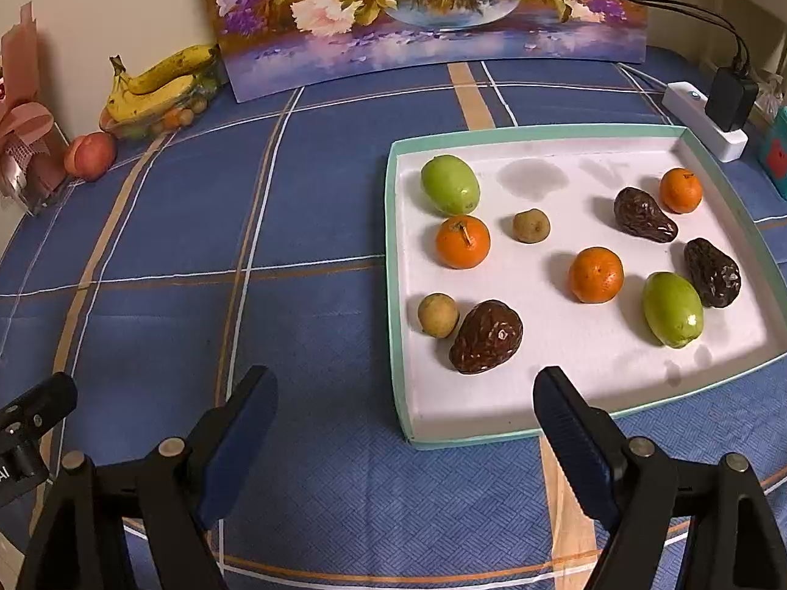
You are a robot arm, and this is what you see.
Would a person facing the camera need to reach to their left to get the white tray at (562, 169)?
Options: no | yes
yes
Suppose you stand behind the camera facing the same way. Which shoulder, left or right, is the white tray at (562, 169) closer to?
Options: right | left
right
